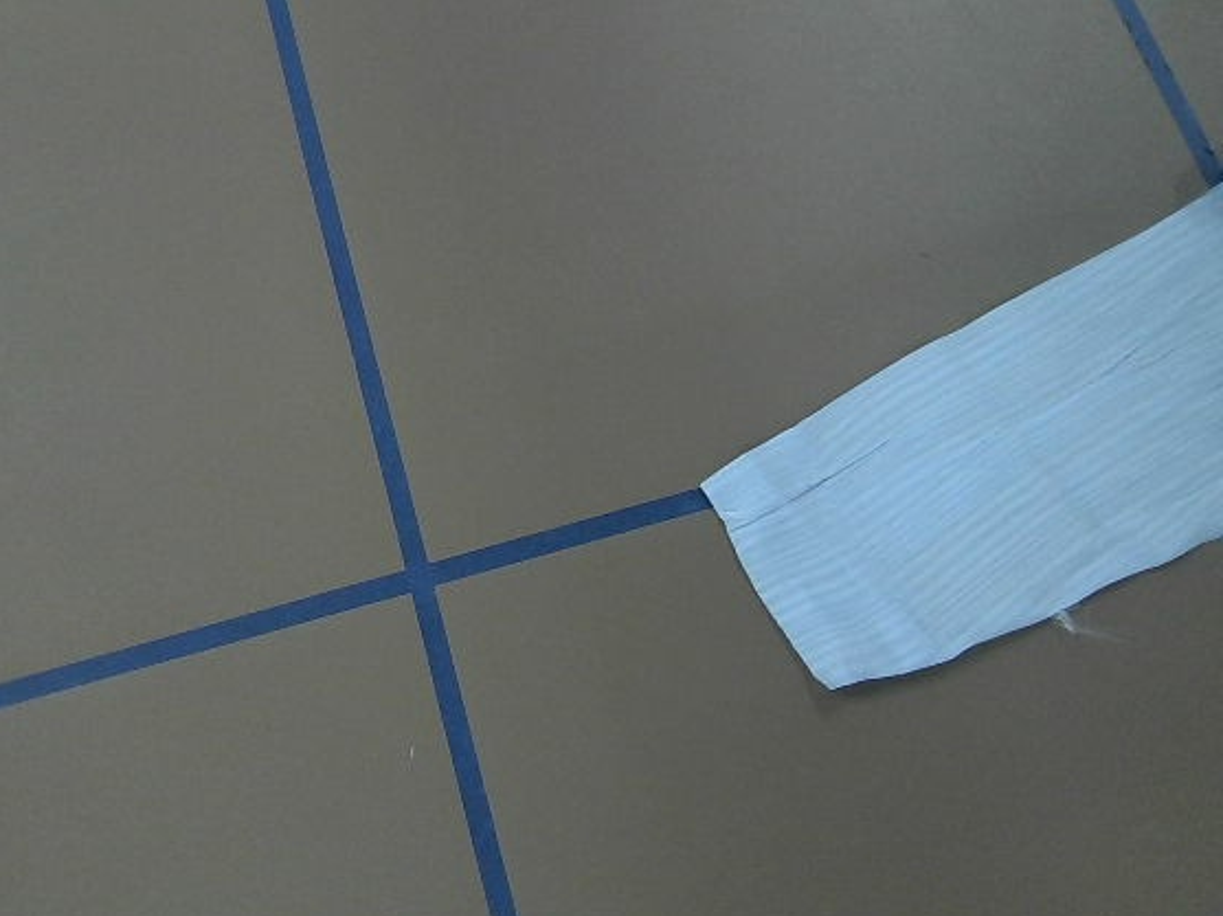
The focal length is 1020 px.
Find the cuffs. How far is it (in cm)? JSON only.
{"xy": [960, 519], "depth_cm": 43.2}
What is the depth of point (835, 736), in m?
0.413
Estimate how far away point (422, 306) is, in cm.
46.9
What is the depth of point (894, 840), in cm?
40.2
